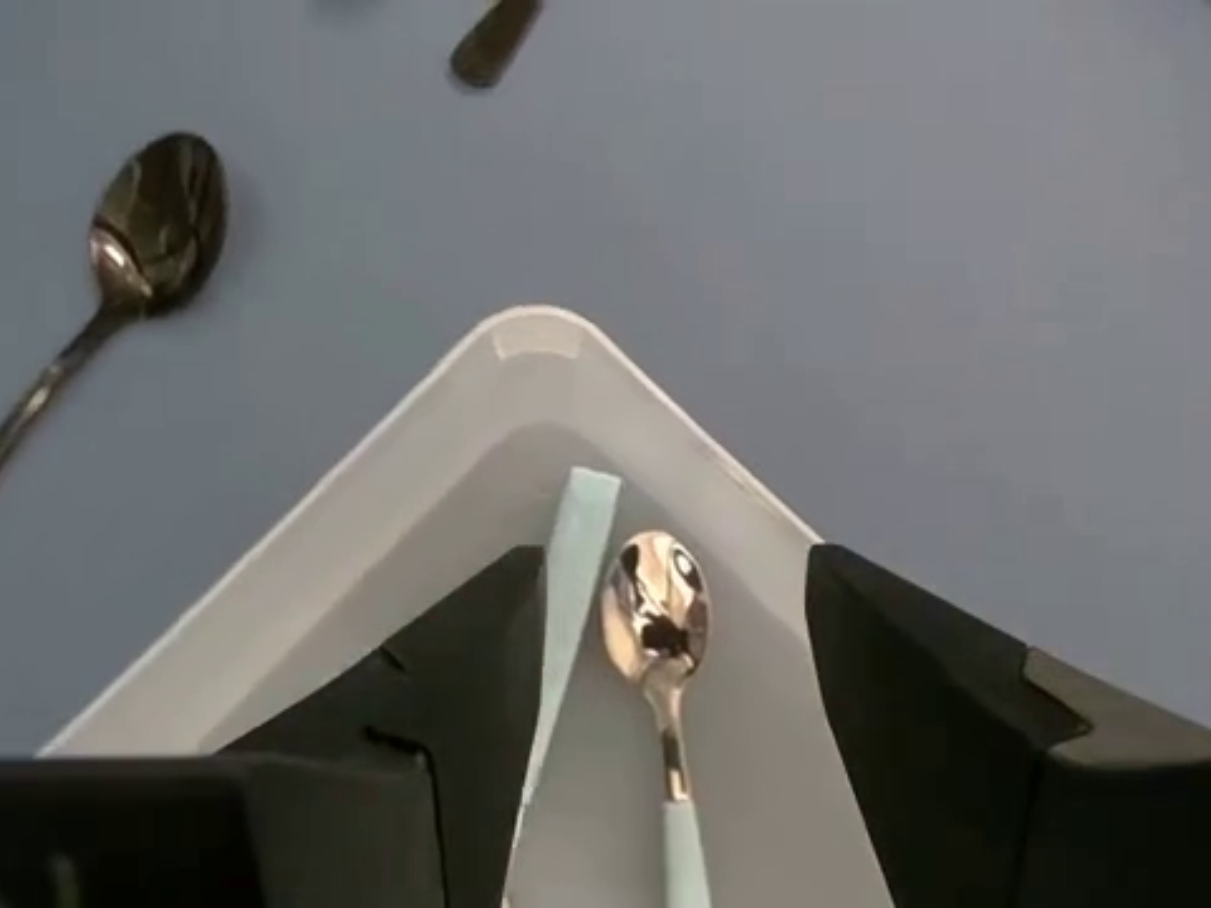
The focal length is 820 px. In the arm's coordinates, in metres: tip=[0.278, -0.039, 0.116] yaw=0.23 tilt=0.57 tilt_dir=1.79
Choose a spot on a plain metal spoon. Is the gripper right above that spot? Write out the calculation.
Plain metal spoon: pixel (654, 593)
Spot straight below the gripper: (658, 611)
Error right in the picture ≈ -0.001 m
Error up in the picture ≈ 0.004 m
Picture right, in the arm's axes = (cos(yaw), sin(yaw)) = (cos(0.23), sin(0.23)) = (0.974, 0.228)
Picture up, in the arm's axes = (-sin(yaw), cos(yaw)) = (-0.228, 0.974)
Move = error right · picture right + error up · picture up = -0.001 · (0.974, 0.228) + 0.004 · (-0.228, 0.974) = (-0.002, 0.004) m
Target = tip + move = (0.278, -0.039) + (-0.002, 0.004) = (0.276, -0.035) m
Distance to move = √((-0.002)² + 0.004²) = 0.004 m
Lined up (within 0.02 m)? 0.004 < 0.02, so yes
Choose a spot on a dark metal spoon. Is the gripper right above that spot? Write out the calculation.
Dark metal spoon: pixel (160, 213)
Spot straight below the gripper: (658, 611)
Error right in the picture ≈ -0.140 m
Error up in the picture ≈ 0.110 m
Picture right, in the arm's axes = (cos(yaw), sin(yaw)) = (cos(0.23), sin(0.23)) = (0.974, 0.228)
Picture up, in the arm's axes = (-sin(yaw), cos(yaw)) = (-0.228, 0.974)
Move = error right · picture right + error up · picture up = -0.140 · (0.974, 0.228) + 0.110 · (-0.228, 0.974) = (-0.161, 0.075) m
Target = tip + move = (0.278, -0.039) + (-0.161, 0.075) = (0.117, 0.036) m
Distance to move = √((-0.161)² + 0.075²) = 0.178 m
Lined up (within 0.02 m)? 0.178 ≥ 0.02, so no
